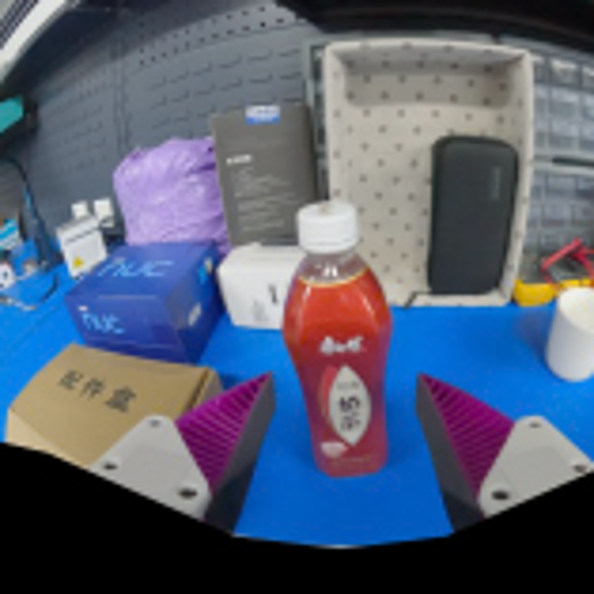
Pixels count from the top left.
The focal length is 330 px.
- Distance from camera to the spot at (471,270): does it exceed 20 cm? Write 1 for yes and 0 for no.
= 1
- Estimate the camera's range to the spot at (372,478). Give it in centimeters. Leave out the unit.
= 24.9
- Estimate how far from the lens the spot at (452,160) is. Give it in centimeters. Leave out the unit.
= 32.5
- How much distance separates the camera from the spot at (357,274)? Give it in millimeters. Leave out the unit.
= 166
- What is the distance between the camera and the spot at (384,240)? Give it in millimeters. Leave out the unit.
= 486
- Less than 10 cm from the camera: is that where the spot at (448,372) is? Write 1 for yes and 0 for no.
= 0
